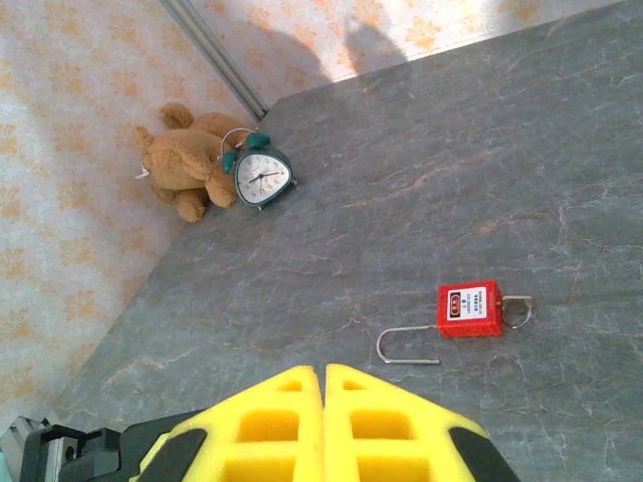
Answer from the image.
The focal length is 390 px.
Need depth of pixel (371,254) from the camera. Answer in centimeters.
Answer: Roughly 41.9cm
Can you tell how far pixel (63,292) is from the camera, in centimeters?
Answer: Roughly 64.2cm
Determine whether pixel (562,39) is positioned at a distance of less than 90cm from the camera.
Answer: Yep
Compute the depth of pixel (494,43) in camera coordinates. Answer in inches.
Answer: Roughly 21.4in
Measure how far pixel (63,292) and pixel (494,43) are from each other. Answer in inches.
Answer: Roughly 30.2in
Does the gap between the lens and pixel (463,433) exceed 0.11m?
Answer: Nope
